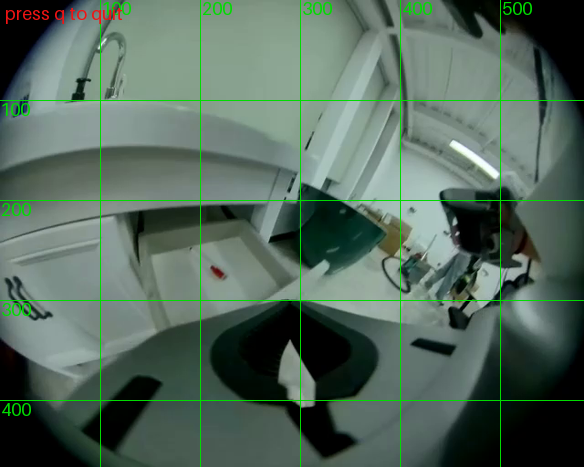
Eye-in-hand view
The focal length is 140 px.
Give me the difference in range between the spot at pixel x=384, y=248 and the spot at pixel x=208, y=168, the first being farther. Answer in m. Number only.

1.90

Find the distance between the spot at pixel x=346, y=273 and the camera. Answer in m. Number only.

1.24

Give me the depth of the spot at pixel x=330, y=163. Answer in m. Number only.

1.19

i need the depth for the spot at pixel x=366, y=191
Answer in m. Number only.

2.38

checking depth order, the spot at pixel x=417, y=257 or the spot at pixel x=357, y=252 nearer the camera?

spot at pixel x=357, y=252

